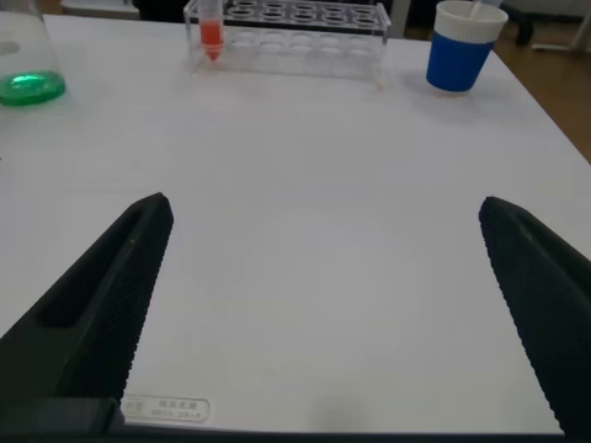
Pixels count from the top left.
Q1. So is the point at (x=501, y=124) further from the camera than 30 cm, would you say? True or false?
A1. True

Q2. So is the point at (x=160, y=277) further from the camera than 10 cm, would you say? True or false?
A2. True

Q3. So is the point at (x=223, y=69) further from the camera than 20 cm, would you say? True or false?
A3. True

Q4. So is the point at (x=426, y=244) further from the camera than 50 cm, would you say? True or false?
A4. False

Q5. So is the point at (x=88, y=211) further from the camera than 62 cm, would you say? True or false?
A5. False

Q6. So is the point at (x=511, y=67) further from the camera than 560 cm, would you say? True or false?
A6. False

